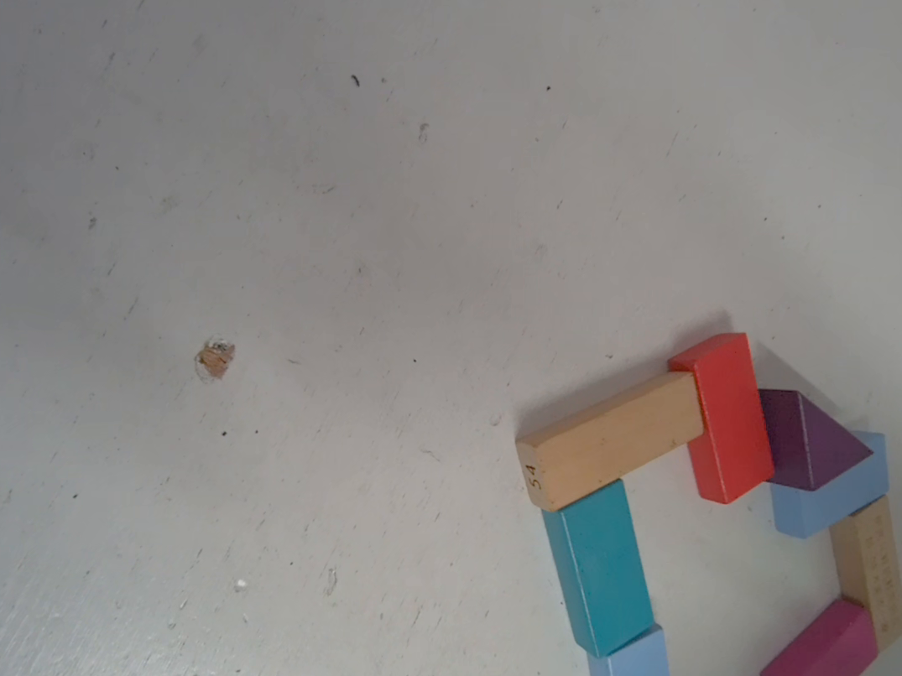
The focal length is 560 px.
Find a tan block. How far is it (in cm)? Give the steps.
Pixel: (625, 431)
Endpoints: (597, 404), (628, 472)
Span in pixels = sqrt((628 - 597)^2 + (472 - 404)^2) = 75 px
Real span ≈ 2.8 cm
Distance = focal length * real span / span in pixels = 560 * 2.8 / 75 = 20.9 cm
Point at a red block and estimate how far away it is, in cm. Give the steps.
Pixel: (732, 459)
Endpoints: (705, 340), (741, 495)
Span in pixels = sqrt((741 - 705)^2 + (495 - 340)^2) = 159 px
Real span ≈ 6.5 cm
Distance = focal length * real span / span in pixels = 560 * 6.5 / 159 = 22.9 cm
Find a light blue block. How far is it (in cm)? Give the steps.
Pixel: (805, 512)
Endpoints: (774, 520), (886, 453)
Span in pixels = sqrt((886 - 774)^2 + (520 - 453)^2) = 131 px
Real span ≈ 6.5 cm
Distance = focal length * real span / span in pixels = 560 * 6.5 / 131 = 27.8 cm
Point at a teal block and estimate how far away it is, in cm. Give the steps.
Pixel: (591, 526)
Endpoints: (582, 498), (619, 646)
Span in pixels = sqrt((619 - 582)^2 + (646 - 498)^2) = 153 px
Real span ≈ 6.0 cm
Distance = focal length * real span / span in pixels = 560 * 6.0 / 153 = 22.0 cm
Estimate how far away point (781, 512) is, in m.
0.268
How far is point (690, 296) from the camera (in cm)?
24.2
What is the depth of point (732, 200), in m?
0.248
